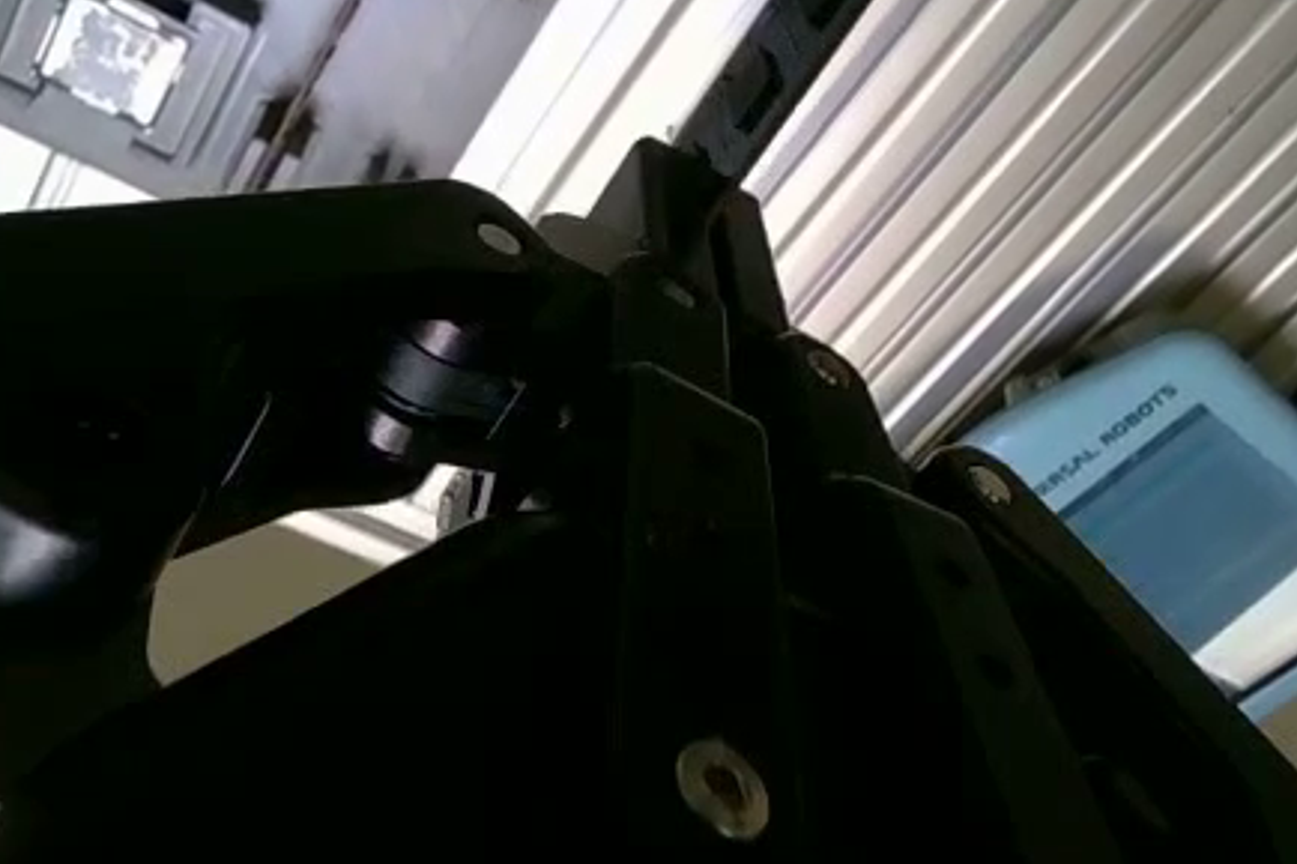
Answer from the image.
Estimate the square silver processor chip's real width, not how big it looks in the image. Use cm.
roughly 3.5 cm
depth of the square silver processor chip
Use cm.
It's about 33.6 cm away.
